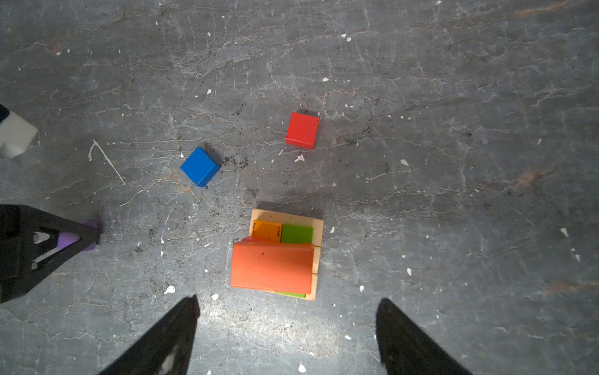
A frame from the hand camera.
### Moving a pointer rightward across the image, is the blue cube at <198, 167> reached after the green block at <294, 235>?
No.

### Seen from the camera, which direction should I sweep my arm to get from the red cube at <302, 129> over to the blue cube at <198, 167>: right or left?
Left.

### In a camera frame with z pointing forward, is the z-offset from the orange block at <269, 266> to the blue cube at <198, 167> negative or positive?
Positive.

